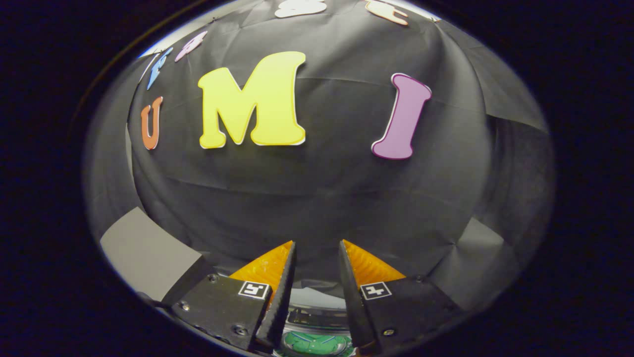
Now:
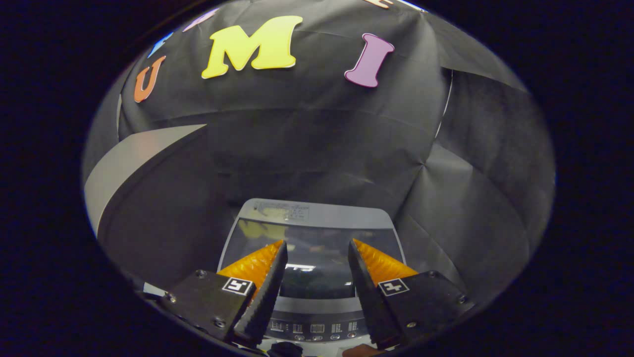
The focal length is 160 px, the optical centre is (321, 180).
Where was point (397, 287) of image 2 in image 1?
on the gripper
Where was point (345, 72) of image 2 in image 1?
[373, 144]
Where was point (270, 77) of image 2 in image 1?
[277, 155]
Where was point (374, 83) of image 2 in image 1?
[408, 153]
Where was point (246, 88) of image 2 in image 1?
[252, 167]
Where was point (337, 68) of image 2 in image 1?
[362, 138]
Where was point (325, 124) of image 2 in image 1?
[349, 210]
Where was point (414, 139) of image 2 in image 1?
[448, 215]
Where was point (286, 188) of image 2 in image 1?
[308, 263]
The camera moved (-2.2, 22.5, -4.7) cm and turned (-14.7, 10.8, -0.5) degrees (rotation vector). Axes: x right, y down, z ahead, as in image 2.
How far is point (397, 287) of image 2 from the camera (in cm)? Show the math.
Same point in image 1: it moves with the camera, so can't triangulate
Estimated depth ≈ 6.0 cm
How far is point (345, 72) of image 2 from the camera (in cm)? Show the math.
Same point in image 1: (373, 144)
Lens distortion: too large to triangulate
Estimated depth ≈ 44.1 cm
